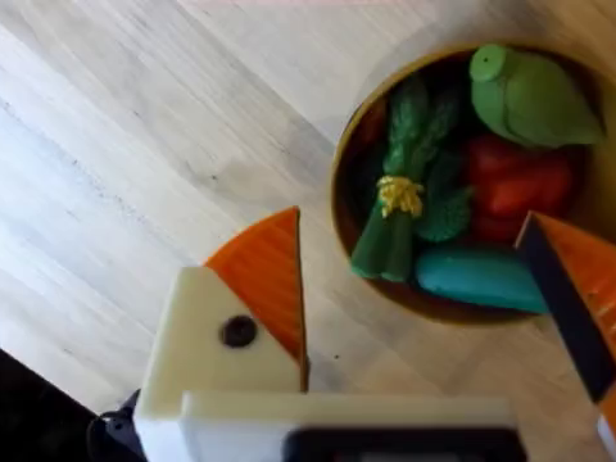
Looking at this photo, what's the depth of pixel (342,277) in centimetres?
34.8 cm
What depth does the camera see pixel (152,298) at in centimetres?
37.9 cm
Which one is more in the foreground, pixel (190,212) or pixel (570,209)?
Pixel (570,209)
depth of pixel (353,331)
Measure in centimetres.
36.1 cm
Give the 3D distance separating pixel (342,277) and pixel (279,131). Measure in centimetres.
11.6 cm
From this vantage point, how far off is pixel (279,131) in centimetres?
32.1 cm
